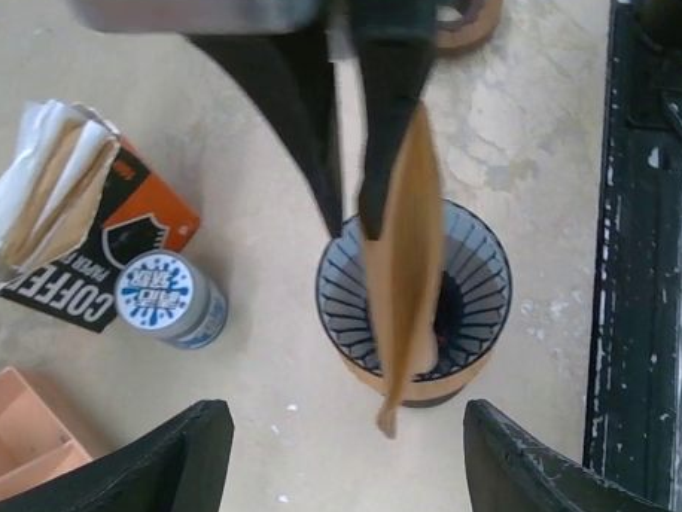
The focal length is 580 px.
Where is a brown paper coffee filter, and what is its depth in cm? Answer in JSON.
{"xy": [401, 261], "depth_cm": 24.1}
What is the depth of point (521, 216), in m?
0.494
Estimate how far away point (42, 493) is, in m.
0.086
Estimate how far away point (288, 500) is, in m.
0.455
